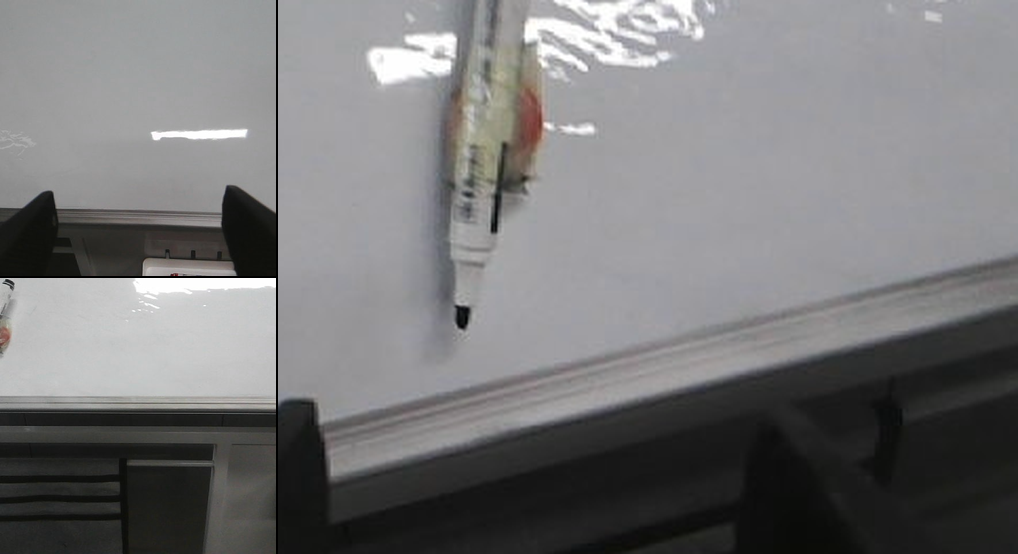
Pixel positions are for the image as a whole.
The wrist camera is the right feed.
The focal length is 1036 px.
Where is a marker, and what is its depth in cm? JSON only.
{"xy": [487, 97], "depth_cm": 30.0}
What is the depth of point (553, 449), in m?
0.351
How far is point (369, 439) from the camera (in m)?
0.323
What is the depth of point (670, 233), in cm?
34.1
